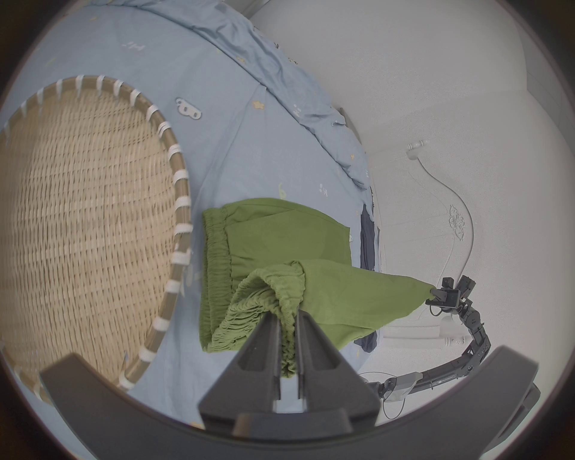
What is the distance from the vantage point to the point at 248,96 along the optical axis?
11.66 inches

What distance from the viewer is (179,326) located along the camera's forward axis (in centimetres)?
13.9

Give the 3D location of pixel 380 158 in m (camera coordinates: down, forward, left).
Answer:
(-0.619, 1.151, -0.802)

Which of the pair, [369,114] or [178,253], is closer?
[178,253]

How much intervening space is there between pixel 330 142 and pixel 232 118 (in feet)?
1.447

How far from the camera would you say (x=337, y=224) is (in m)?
0.497

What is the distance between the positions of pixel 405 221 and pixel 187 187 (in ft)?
3.882

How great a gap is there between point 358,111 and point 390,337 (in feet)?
6.295

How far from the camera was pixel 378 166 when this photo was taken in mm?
1148

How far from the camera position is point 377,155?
117.6cm

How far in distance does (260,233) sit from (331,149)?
0.533 metres

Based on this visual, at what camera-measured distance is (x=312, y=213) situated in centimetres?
38.2

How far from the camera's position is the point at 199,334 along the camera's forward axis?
15.1cm

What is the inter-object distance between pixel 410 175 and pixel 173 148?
1356 mm

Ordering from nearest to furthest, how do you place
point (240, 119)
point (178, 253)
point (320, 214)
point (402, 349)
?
point (178, 253) → point (240, 119) → point (320, 214) → point (402, 349)

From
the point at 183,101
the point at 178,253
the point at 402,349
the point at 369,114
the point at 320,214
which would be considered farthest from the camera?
the point at 369,114

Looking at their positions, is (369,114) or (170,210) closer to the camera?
(170,210)

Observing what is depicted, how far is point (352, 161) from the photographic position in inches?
26.71

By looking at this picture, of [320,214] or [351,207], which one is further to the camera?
[351,207]

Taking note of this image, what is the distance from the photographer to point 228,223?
207mm

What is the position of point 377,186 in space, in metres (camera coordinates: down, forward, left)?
(-0.349, 1.110, -0.720)

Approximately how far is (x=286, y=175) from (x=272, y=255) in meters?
0.193

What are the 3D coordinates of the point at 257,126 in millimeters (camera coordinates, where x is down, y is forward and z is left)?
(-232, 304, 66)
